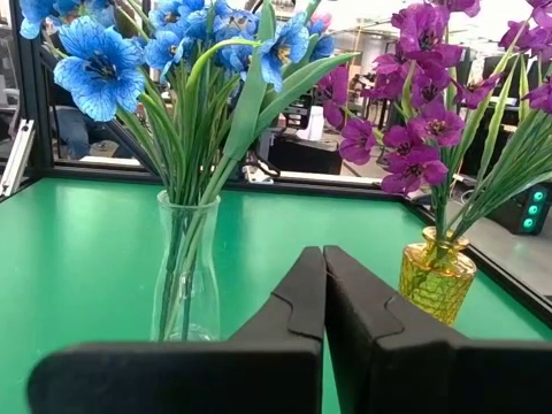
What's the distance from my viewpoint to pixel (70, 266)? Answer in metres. The depth is 0.428 metres.
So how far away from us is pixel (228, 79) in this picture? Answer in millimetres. Close to 232 millimetres.
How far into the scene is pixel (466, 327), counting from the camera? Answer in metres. It's about 0.399 metres away.
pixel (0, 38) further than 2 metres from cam Yep
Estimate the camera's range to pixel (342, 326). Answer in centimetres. It's about 7.8 centimetres away.
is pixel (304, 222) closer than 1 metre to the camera Yep
